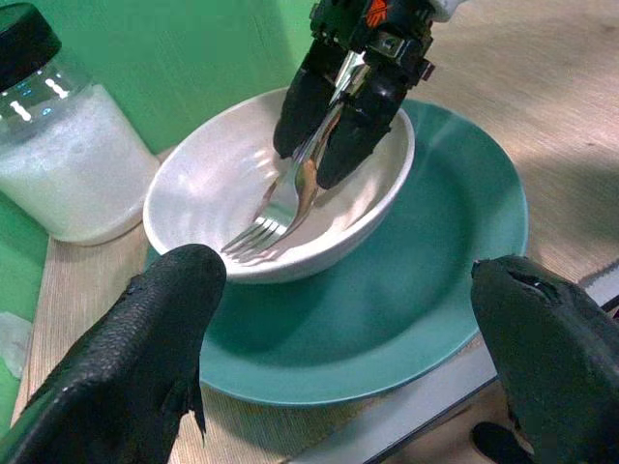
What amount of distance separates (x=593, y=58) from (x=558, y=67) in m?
0.026

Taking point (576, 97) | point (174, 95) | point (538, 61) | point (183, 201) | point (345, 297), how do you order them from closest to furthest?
point (345, 297)
point (183, 201)
point (576, 97)
point (538, 61)
point (174, 95)

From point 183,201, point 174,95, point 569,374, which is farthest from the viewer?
point 174,95

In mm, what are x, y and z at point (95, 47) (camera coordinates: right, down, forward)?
(-175, -150, 315)

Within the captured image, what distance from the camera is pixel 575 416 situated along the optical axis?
64 millimetres

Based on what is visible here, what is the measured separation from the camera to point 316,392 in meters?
0.172

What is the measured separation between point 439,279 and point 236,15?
11.35 inches

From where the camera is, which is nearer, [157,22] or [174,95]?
[157,22]

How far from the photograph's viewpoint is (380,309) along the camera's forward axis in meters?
0.207

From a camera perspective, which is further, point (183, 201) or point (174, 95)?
point (174, 95)

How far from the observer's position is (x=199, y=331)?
8.5cm

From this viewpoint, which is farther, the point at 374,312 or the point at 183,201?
the point at 183,201

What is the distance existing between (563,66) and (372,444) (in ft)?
1.030

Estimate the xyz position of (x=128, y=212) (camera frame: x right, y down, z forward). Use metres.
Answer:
(-0.146, -0.017, 0.313)

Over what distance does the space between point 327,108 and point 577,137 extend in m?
0.167

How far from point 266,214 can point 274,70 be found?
0.203 m

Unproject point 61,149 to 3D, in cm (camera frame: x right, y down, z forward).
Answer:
(-16.8, -5.6, 26.2)

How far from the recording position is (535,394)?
74 mm

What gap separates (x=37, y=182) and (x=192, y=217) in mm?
116

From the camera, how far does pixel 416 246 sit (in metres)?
0.226

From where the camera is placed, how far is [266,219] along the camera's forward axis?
248 mm

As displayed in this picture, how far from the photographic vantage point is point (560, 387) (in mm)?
67

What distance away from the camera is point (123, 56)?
327 millimetres
